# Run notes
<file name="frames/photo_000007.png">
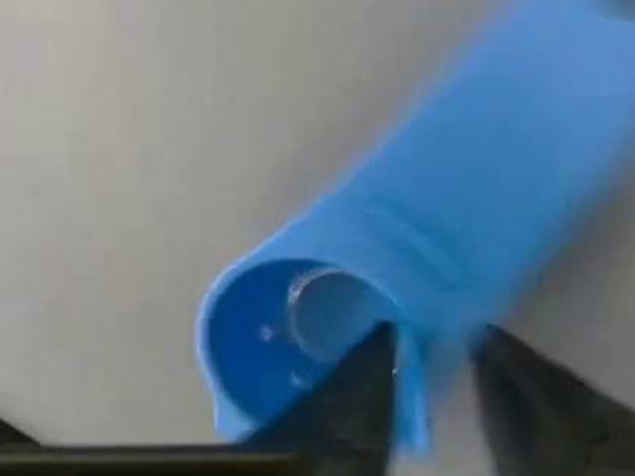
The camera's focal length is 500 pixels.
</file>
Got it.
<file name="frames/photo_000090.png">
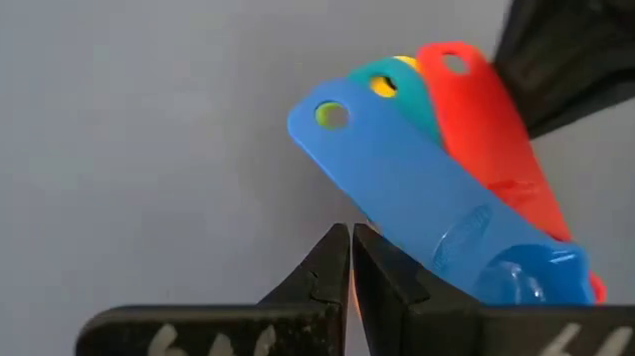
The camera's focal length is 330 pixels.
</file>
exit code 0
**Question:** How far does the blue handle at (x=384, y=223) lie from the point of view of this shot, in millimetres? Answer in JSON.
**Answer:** {"value_mm": 98}

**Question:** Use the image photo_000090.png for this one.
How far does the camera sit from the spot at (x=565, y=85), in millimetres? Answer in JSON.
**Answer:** {"value_mm": 99}

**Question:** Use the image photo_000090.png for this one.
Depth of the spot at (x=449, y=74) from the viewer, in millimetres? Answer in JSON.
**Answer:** {"value_mm": 112}

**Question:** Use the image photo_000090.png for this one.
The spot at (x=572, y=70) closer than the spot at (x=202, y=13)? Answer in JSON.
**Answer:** {"value": true}

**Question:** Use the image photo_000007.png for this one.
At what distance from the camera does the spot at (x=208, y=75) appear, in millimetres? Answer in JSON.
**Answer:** {"value_mm": 119}

